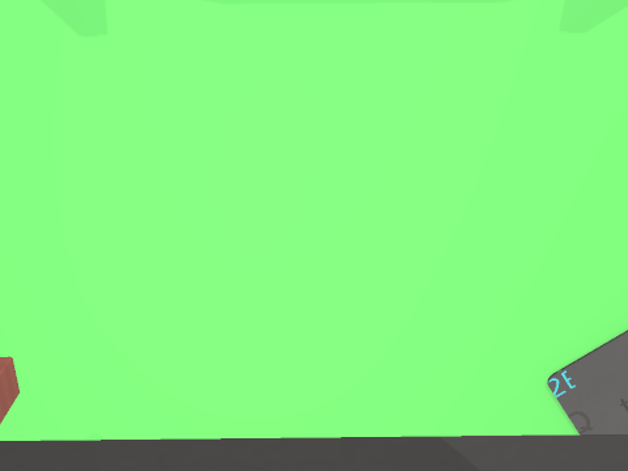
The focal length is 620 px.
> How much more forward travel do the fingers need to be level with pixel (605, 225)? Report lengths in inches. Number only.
3.1
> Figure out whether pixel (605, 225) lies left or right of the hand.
right
